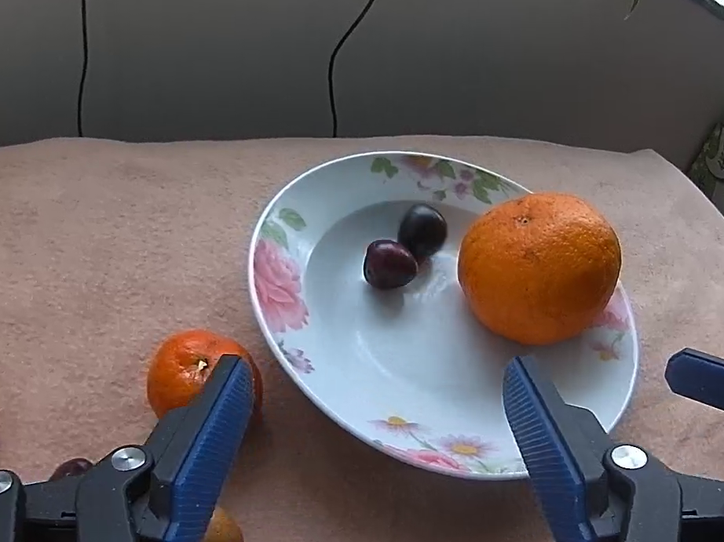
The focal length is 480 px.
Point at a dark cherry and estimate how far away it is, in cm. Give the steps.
Location: (389, 266)
Endpoints: (363, 264), (417, 264)
Span in pixels = 417 - 363 = 54 px
Actual span ≈ 2.5 cm
Distance = focal length * actual span / span in pixels = 480 * 2.5 / 54 = 22.2 cm
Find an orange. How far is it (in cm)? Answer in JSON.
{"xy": [538, 263], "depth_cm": 18.4}
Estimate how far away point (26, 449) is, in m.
0.131
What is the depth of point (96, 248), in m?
0.208
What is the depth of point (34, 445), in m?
0.134
